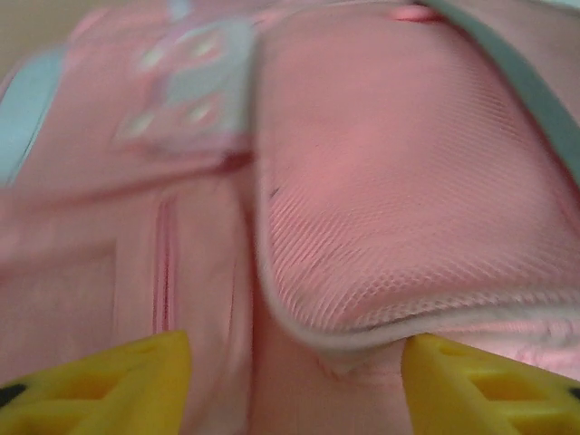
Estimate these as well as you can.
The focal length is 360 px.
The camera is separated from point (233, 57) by 0.22 meters.
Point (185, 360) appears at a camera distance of 0.09 meters.
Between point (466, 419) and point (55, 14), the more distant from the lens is point (55, 14).
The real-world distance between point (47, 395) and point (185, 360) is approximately 0.03 meters.
